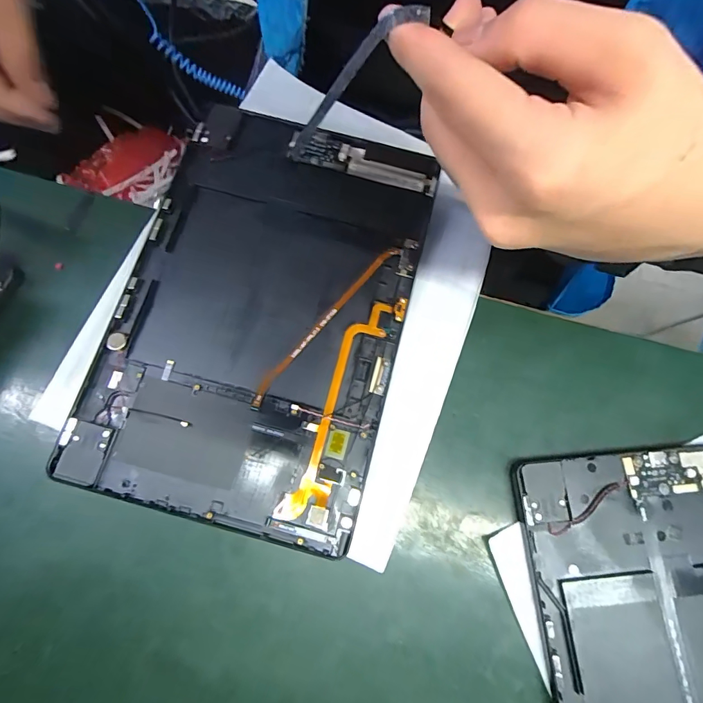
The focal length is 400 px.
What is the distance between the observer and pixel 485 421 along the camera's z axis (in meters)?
0.219

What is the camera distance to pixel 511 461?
0.709ft

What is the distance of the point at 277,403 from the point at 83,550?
11.5 centimetres

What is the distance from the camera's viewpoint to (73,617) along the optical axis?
0.188m

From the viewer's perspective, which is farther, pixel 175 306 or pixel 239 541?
pixel 175 306

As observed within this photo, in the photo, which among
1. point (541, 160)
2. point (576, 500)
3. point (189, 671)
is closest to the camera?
point (541, 160)

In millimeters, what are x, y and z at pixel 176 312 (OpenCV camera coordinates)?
(-99, -22, 228)

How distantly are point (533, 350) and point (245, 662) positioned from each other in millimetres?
212

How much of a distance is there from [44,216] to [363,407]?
8.85 inches

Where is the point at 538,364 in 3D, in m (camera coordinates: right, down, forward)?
(0.104, 0.007, 0.224)

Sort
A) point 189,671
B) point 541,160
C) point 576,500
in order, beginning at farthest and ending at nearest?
point 576,500 > point 189,671 > point 541,160

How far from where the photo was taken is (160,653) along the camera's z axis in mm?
187

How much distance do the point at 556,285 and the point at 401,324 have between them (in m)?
0.256

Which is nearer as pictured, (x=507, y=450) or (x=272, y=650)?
(x=272, y=650)

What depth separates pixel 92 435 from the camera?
0.206m

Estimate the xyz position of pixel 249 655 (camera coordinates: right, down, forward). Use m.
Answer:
(-0.048, 0.141, 0.187)

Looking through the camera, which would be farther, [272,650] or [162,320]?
[162,320]

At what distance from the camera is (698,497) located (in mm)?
210

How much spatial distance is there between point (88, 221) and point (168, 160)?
0.400m

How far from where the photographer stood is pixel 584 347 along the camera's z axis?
224mm

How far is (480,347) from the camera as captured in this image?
22.8 centimetres

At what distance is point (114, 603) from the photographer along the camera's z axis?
0.191 meters

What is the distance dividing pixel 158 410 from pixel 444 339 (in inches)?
6.29
